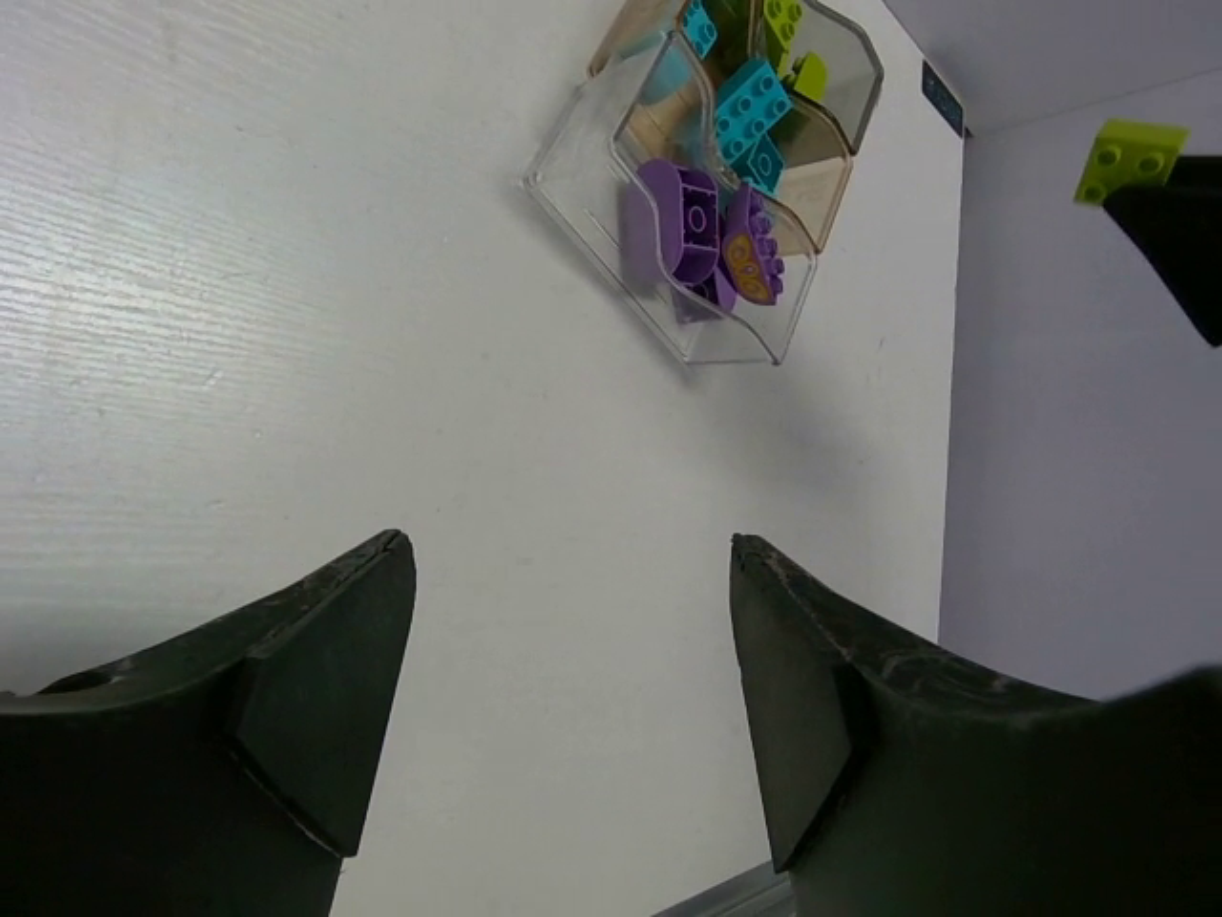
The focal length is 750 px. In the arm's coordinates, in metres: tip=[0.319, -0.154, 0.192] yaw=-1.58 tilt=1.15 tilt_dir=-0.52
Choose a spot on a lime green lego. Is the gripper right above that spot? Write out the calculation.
Lime green lego: pixel (1131, 153)
Where the gripper would land: (225, 523)
Offset right in the picture ≈ 0.283 m
Offset up in the picture ≈ 0.158 m
Picture right, in the arm's axes = (cos(yaw), sin(yaw)) = (cos(-1.58), sin(-1.58)) = (-0.009, -1.000)
Picture up, in the arm's axes = (-sin(yaw), cos(yaw)) = (1.000, -0.009)
Move = offset right * picture right + offset up * picture up = 0.283 * (-0.009, -1.000) + 0.158 * (1.000, -0.009) = (0.155, -0.284) m
Target = tip + move = (0.319, -0.154) + (0.155, -0.284) = (0.474, -0.438) m
Length of the move = sqrt(0.155^2 + (-0.284)^2) = 0.324 m
Lined up (within 0.02 m)? 0.324 >= 0.02, so no
